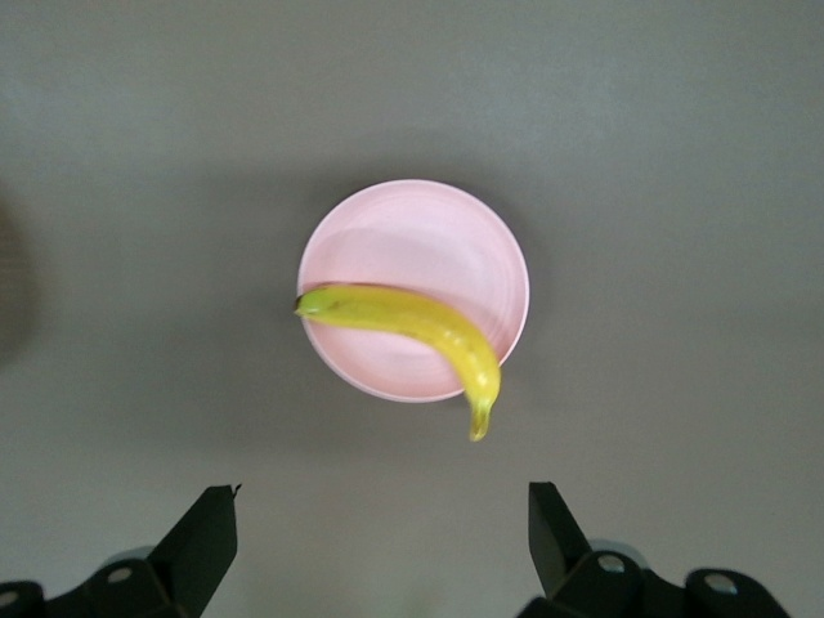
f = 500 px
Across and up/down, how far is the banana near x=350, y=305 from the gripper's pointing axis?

It's 1.6 in left and 1.4 in up.

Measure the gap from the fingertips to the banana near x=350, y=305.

roughly 10.4 in

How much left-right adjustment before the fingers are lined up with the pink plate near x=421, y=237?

It comes to 0.8 in right.

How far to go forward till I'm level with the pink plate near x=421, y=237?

About 10.9 in along the axis.

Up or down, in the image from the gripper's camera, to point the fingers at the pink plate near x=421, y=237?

Up, as the camera sees it.

